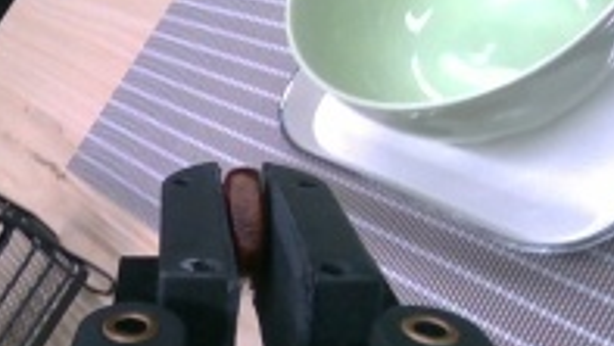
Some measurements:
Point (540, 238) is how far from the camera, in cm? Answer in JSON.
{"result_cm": 25.2}
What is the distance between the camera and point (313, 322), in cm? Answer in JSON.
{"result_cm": 7.6}
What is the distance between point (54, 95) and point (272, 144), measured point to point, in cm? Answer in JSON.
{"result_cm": 19.9}
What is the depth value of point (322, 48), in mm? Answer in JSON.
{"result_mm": 267}
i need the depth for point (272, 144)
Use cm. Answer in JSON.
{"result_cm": 33.2}
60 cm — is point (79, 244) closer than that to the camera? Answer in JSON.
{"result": true}
